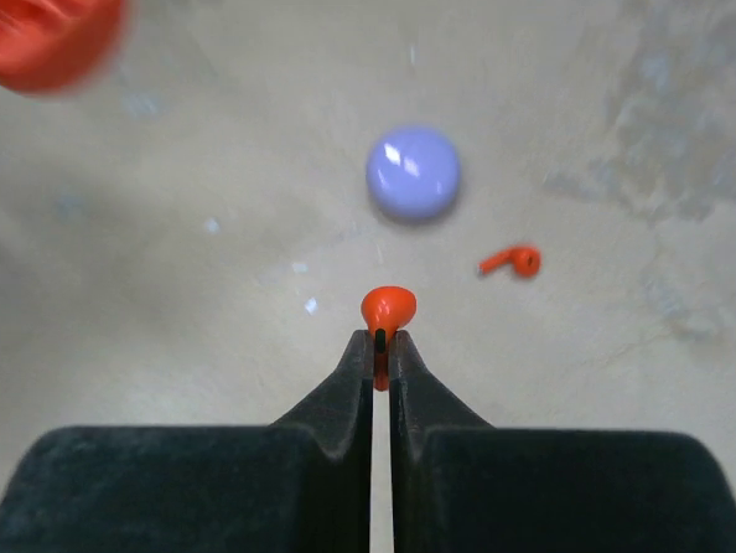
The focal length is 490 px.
Who's closer to the camera, the tiny red earbud at pixel (387,306) or the small round lavender disc at pixel (411,172)?
the tiny red earbud

Who's closer to the camera, the point at (174,310) or the point at (88,41)?
the point at (88,41)

How far back from the lens is the point at (731,72)? Round it.
0.27 m

How far is the point at (732,366) from where the picture was taken? Round it.
0.24 m

Tell me if the point at (200,418) is beyond 0.14 m from the camera. Return a boolean.
true

From the tiny red earbud at pixel (387,306), how far is the small round lavender disc at pixel (411,172)? Round it.
0.12 m

camera to the point at (321,303) distance pls
Round it.
0.26 m

